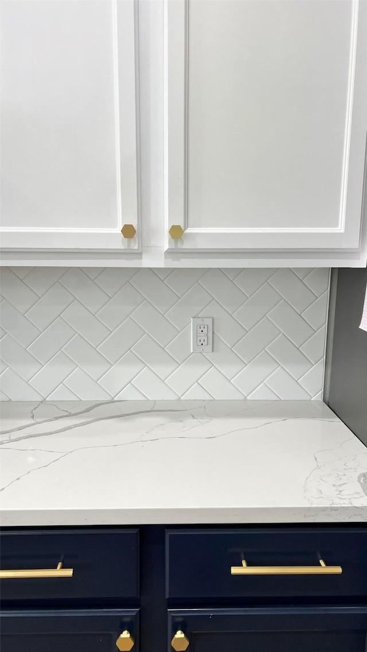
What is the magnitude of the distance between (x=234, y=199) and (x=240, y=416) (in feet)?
2.11

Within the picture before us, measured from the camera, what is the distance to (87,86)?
1051mm

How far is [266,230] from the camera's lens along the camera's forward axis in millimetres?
1119

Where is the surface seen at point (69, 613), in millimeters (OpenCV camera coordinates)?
(-236, 598, 946)

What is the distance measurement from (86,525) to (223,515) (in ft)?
0.92

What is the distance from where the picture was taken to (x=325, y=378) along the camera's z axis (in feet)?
4.90

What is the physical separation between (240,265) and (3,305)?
78 centimetres

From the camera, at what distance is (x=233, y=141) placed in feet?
3.53

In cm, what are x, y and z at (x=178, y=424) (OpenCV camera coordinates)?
(-2, 29, 131)

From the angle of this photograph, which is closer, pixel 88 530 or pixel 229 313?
pixel 88 530

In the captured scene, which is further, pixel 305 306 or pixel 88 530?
pixel 305 306

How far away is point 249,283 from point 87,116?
0.68m

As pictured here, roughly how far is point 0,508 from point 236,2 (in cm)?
120

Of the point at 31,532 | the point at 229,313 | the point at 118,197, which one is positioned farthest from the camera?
the point at 229,313

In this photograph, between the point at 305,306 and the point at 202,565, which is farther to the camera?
the point at 305,306

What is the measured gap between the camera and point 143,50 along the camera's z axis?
1.05 m

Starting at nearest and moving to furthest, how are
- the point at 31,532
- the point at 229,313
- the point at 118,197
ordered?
the point at 31,532 → the point at 118,197 → the point at 229,313

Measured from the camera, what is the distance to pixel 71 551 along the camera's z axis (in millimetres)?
932

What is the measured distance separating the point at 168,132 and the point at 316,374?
886 mm

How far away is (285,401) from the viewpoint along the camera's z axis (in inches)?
59.3

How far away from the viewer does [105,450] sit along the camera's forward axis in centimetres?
116

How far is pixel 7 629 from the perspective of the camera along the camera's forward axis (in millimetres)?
948

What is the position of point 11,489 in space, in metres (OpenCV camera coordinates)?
(-0.37, 0.35, 0.98)
